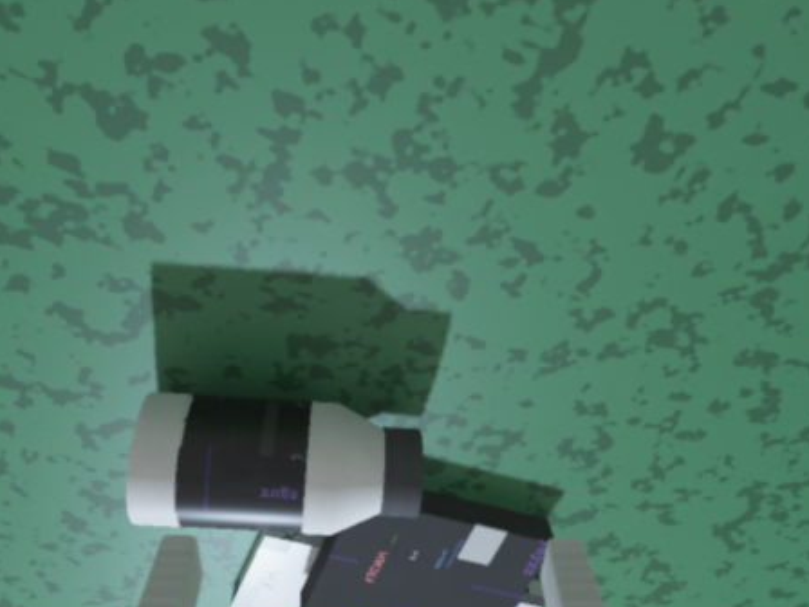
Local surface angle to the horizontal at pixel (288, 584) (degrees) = 0
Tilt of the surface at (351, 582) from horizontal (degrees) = 10
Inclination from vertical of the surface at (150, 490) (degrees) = 66
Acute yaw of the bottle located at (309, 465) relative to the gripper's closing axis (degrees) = 5
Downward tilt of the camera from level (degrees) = 50
